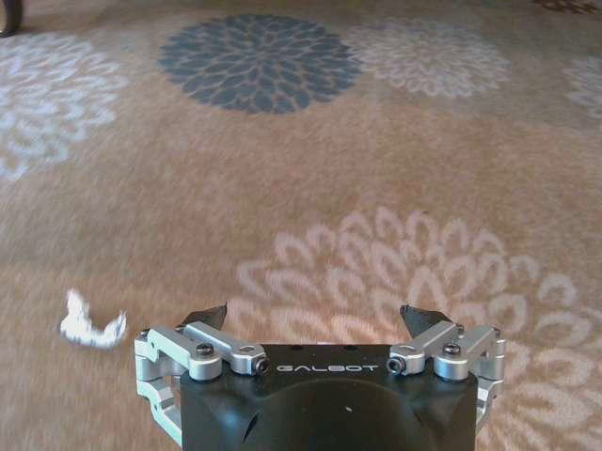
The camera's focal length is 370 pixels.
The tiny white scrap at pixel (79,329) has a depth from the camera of 35 cm.
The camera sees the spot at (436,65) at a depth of 71 cm.
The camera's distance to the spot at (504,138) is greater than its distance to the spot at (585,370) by 23 cm.
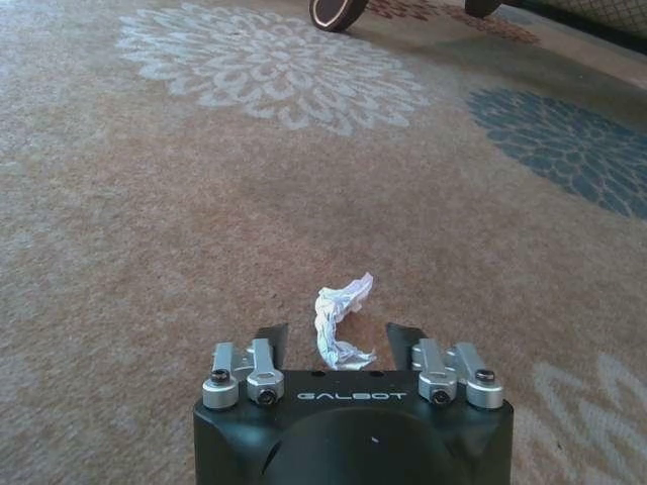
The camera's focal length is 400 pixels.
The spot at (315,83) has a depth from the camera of 54 cm.
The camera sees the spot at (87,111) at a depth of 37 cm.
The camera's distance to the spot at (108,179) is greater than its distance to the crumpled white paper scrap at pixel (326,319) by 6 cm.
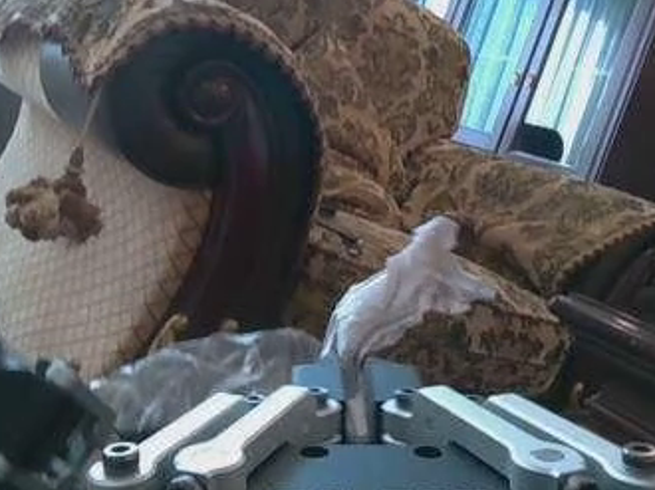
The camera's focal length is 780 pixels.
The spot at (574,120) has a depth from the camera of 273 cm.
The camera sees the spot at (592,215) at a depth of 137 cm.
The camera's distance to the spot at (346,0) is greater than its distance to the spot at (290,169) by 67 cm.
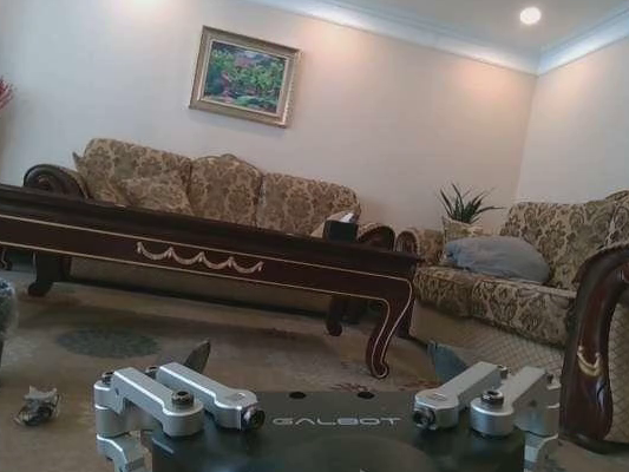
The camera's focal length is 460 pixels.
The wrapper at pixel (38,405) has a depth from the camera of 94 cm.
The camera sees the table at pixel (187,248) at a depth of 158 cm.
